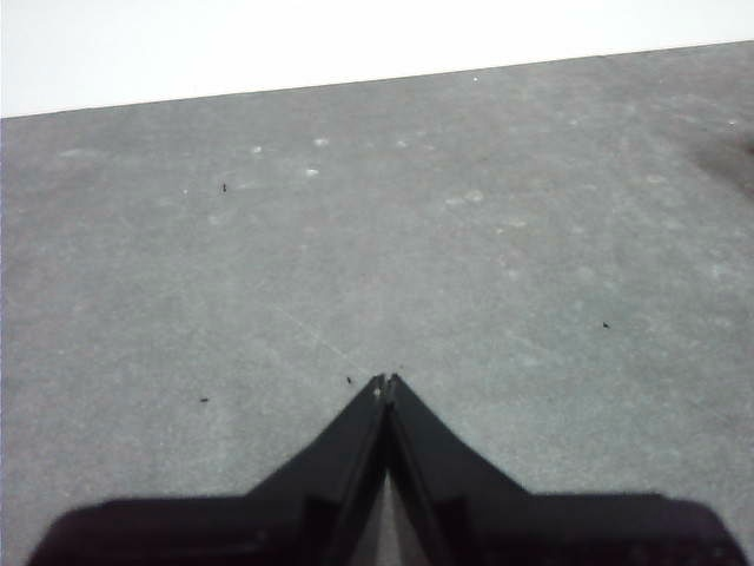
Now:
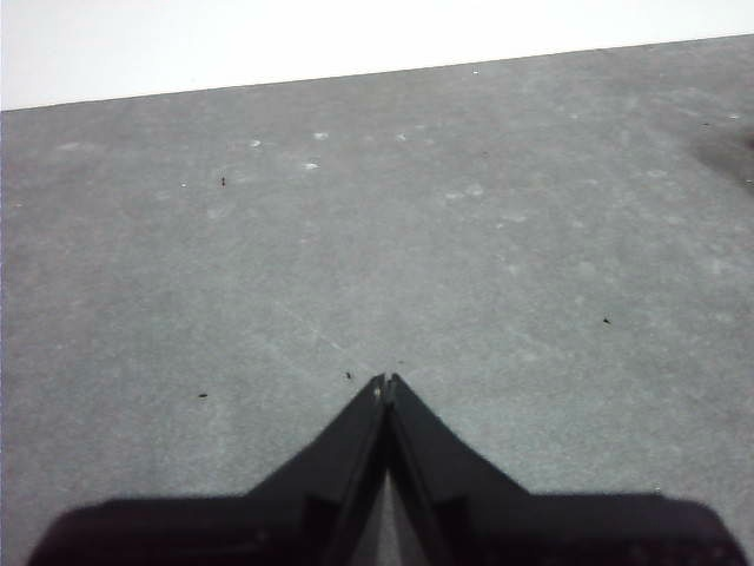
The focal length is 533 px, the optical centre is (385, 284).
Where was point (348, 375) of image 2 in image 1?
[348, 380]
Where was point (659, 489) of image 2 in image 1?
[659, 493]
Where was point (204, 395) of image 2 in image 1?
[205, 400]
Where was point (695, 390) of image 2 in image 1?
[695, 395]
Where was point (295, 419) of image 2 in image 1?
[295, 423]
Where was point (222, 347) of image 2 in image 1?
[223, 352]
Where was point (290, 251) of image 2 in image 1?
[291, 257]
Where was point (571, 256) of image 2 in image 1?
[571, 261]
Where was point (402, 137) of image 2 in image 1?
[402, 143]
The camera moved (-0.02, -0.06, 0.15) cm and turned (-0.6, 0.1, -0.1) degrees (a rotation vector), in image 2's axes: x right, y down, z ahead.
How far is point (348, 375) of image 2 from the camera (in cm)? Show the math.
Match in image 1: (348, 380)
Lens distortion: small
Without the rotation = (348, 380) rotated by (0.6, -0.1, 0.1) degrees = (347, 374)
Shift in x = 347 - 348 = -1 px, too small to triangulate
Depth by eye ~ 27.2 cm
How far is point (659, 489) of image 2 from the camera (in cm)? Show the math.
Match in image 1: (659, 493)
Lens distortion: small
Without the rotation = (659, 493) rotated by (0.6, -0.1, 0.1) degrees = (656, 487)
Shift in x = 656 - 659 = -3 px, too small to triangulate
Depth by eye ~ 21.6 cm
